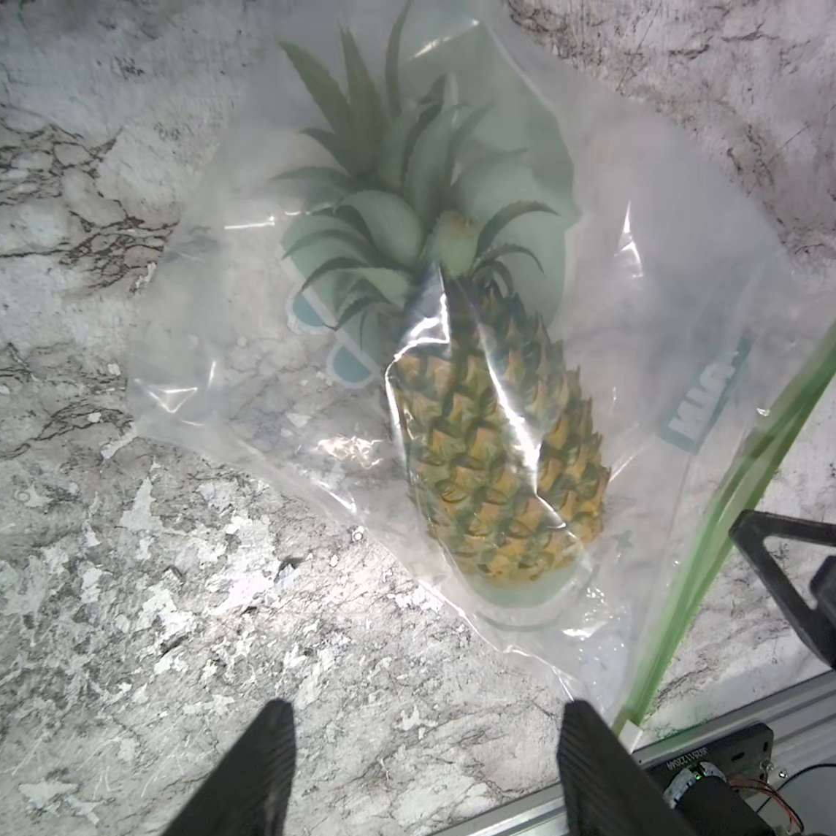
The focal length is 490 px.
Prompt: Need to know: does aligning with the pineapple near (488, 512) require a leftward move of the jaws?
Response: Nope.

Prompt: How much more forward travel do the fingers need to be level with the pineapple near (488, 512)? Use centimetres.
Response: 12.6 cm.

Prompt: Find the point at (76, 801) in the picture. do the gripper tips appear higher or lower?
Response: Higher.

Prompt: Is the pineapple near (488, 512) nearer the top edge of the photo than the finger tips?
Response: Yep.

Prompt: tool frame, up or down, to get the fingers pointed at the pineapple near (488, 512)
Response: Down.

